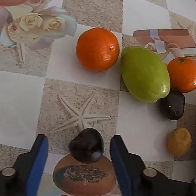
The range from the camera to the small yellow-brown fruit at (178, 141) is 14.0 cm.
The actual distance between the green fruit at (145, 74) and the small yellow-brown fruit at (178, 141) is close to 6.7 cm.
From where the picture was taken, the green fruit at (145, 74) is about 13.0 cm away.
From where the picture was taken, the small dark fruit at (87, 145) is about 12.1 cm away.
